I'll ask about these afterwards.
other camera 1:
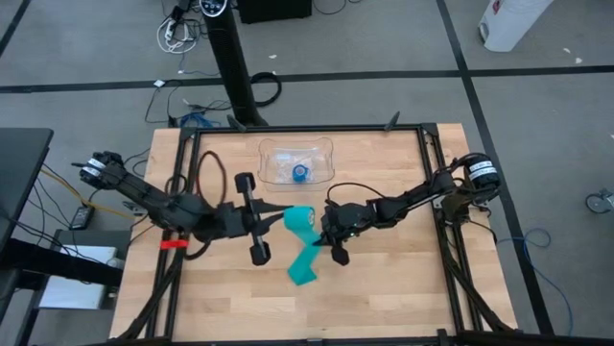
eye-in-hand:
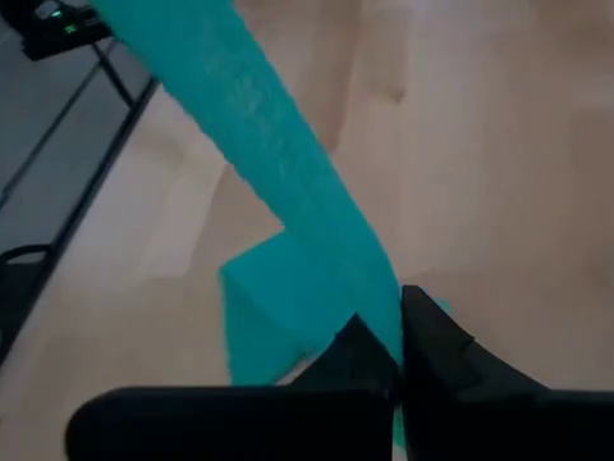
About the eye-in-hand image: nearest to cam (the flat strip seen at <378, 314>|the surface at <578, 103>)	the flat strip seen at <378, 314>
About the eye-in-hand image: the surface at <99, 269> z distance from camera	0.290 meters
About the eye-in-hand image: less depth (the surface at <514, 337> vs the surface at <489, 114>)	the surface at <514, 337>
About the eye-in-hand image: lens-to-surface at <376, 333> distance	0.076 meters
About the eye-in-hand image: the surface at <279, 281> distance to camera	0.220 meters
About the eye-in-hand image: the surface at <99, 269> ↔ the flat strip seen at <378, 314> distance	0.256 meters
